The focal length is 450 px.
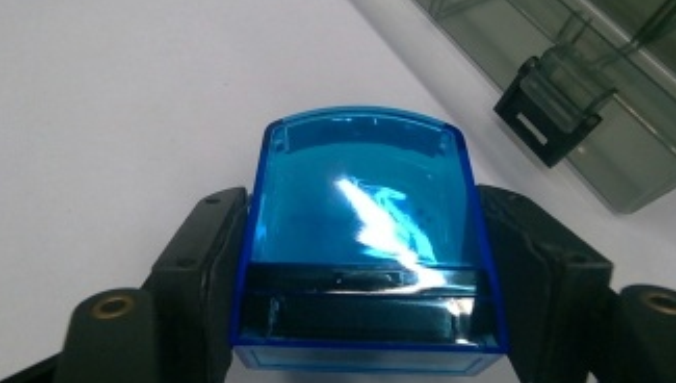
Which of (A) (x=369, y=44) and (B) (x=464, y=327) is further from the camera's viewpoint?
(A) (x=369, y=44)

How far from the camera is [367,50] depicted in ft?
0.548

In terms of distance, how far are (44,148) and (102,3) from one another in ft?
0.213

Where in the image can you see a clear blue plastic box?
[365, 227]

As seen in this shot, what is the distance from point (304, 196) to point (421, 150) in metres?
0.026

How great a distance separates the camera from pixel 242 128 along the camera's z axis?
0.487 feet

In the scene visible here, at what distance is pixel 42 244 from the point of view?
0.126 metres

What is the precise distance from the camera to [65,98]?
0.148 metres

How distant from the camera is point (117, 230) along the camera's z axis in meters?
0.130

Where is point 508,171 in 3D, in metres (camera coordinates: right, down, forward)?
(0.055, -0.006, 0.149)

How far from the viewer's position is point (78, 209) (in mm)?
132

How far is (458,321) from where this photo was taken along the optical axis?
0.076m

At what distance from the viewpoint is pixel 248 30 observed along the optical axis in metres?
0.167

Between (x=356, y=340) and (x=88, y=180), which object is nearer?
(x=356, y=340)

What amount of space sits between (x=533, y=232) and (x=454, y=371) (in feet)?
0.099

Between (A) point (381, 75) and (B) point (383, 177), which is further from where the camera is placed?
(A) point (381, 75)

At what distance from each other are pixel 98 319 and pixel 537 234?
0.226 feet

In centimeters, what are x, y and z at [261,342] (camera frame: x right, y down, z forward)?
(-1.3, 2.5, 7.5)
